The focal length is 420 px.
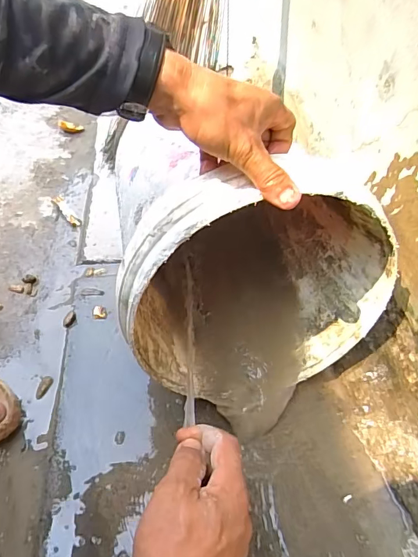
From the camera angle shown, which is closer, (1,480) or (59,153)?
(1,480)

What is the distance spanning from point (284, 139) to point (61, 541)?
482mm

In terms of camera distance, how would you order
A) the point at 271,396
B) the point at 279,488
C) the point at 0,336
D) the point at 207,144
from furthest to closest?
the point at 0,336 → the point at 271,396 → the point at 279,488 → the point at 207,144

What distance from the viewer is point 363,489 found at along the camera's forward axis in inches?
19.50

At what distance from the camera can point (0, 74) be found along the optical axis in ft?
0.910

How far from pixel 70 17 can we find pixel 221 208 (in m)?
0.173

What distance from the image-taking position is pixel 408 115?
1.595 feet

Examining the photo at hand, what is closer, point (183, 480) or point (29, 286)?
point (183, 480)

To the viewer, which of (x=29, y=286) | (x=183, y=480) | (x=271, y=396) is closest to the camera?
(x=183, y=480)

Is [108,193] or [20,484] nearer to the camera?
[20,484]

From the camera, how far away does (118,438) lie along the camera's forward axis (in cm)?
54.5

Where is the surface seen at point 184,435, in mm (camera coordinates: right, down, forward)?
(-21, 130, 352)

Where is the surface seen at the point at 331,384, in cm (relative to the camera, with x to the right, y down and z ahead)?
(16.9, 14.6, 58.8)

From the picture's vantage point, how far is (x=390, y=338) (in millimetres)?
568

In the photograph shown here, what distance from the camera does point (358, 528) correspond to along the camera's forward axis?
0.469 metres

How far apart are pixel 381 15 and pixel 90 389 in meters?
0.617

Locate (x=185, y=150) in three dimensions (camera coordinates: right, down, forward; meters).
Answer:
(-0.027, -0.142, 0.469)

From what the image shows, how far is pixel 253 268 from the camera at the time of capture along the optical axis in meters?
0.672

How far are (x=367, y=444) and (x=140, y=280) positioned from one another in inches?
14.02

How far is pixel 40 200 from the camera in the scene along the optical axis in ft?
2.896

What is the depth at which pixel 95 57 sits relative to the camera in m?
0.279

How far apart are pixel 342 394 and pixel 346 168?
34.8 cm

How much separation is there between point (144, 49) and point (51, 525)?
1.601ft
